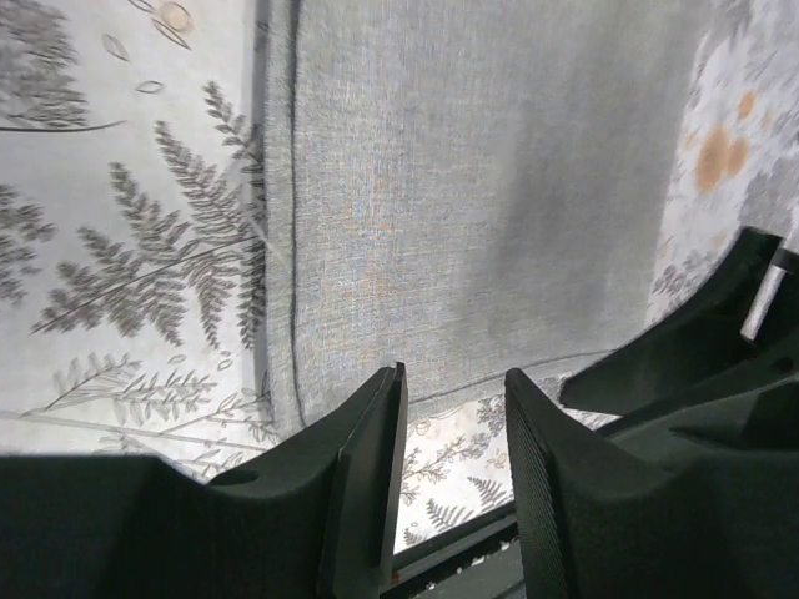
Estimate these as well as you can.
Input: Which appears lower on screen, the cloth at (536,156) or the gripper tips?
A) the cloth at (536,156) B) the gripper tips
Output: B
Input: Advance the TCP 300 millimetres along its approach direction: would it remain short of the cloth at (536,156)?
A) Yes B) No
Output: B
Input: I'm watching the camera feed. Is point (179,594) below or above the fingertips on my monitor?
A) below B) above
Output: A
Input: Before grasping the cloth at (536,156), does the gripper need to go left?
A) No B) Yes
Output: A
